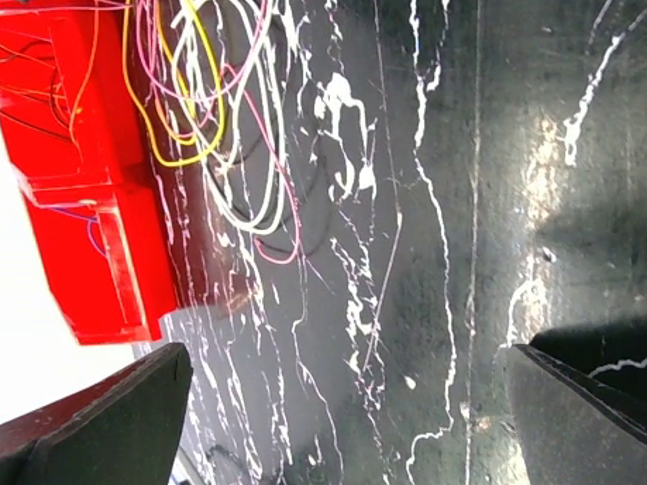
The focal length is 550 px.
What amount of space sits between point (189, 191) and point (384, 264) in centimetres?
19.6

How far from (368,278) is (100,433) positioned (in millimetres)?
120

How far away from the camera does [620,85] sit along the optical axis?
10.7cm

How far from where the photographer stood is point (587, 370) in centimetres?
12.8

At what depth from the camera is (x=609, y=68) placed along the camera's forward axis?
10.8 centimetres

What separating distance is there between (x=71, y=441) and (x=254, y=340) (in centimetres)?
23.6

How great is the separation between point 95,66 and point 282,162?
0.685ft

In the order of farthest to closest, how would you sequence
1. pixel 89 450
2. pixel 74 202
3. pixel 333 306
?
pixel 74 202
pixel 333 306
pixel 89 450

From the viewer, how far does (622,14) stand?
0.104 m

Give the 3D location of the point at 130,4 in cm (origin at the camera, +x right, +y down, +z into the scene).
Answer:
(-11.9, -14.6, 35.6)

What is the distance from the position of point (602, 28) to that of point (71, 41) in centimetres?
34.3

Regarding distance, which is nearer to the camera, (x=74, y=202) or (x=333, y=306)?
(x=333, y=306)

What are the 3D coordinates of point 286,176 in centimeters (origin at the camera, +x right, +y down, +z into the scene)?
(-1.5, -2.7, 23.6)

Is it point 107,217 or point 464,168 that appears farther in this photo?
point 107,217

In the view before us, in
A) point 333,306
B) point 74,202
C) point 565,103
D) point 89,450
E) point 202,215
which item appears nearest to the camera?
point 89,450

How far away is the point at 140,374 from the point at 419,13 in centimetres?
11.5

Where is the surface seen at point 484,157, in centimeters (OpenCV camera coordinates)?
(4.1, -2.2, 14.1)

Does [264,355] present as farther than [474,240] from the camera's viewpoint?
Yes

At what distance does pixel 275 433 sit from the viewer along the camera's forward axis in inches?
13.10

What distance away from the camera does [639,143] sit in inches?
4.18

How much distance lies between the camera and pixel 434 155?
0.157 metres

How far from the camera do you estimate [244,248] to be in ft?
0.980

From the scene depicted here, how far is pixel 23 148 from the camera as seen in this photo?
501 millimetres
